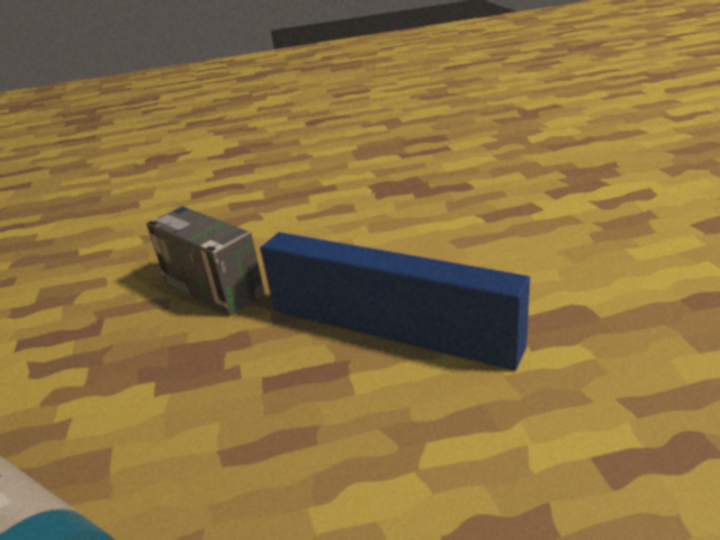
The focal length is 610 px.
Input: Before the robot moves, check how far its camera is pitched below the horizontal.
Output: 32 deg
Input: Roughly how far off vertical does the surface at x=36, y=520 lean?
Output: 64 deg
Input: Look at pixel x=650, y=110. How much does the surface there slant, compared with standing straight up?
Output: 90 deg
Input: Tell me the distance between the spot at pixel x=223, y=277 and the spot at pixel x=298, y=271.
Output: 4.3 centimeters
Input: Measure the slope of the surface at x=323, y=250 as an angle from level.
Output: 0 deg
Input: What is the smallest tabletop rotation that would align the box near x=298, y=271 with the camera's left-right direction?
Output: 28 deg
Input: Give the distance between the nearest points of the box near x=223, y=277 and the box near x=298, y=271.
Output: 1.4 centimeters
